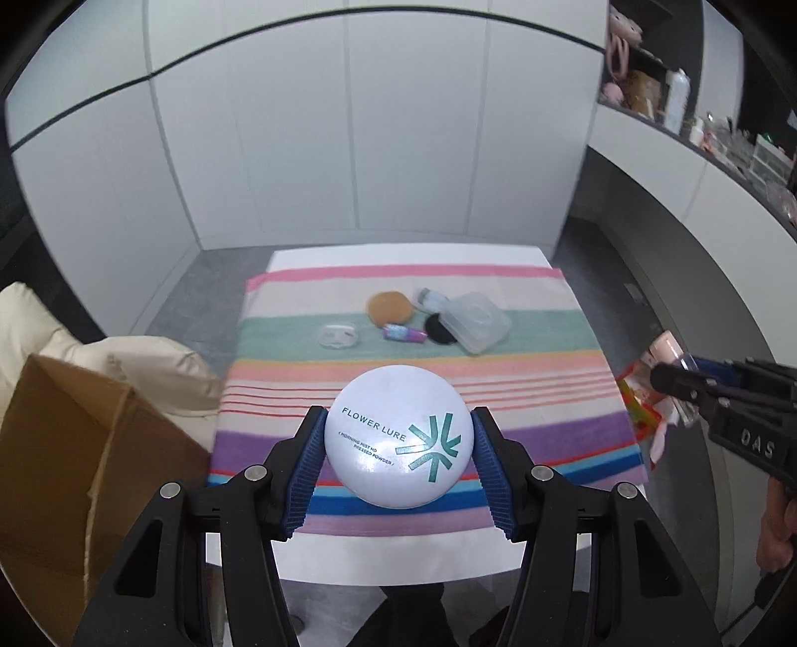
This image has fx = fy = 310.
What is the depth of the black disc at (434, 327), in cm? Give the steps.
Real size ≈ 4.9 cm
Opposite edges: (427, 317), (447, 345)
Size in the image = sqrt((447 - 427)^2 + (345 - 317)^2) = 34 px
Distance = focal length * real size / size in the image = 310 * 4.9 / 34 = 44.7 cm
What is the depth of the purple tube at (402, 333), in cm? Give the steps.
Real size ≈ 6.1 cm
Opposite edges: (381, 331), (427, 337)
Size in the image = sqrt((427 - 381)^2 + (337 - 331)^2) = 46 px
Distance = focal length * real size / size in the image = 310 * 6.1 / 46 = 41.1 cm
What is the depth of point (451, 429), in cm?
9.9
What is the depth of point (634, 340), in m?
0.980
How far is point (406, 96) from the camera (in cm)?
82.7
